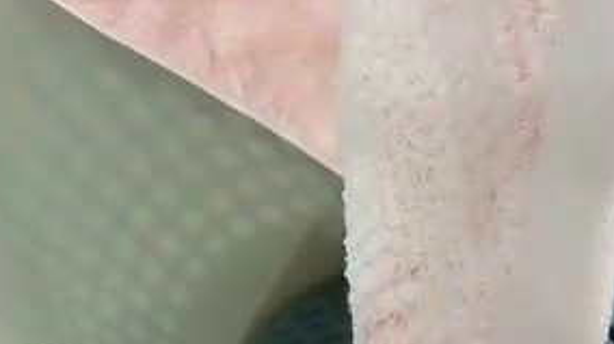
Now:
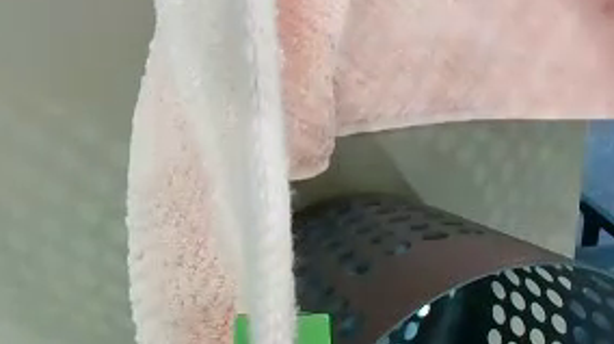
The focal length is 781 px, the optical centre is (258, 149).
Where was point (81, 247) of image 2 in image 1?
[109, 279]
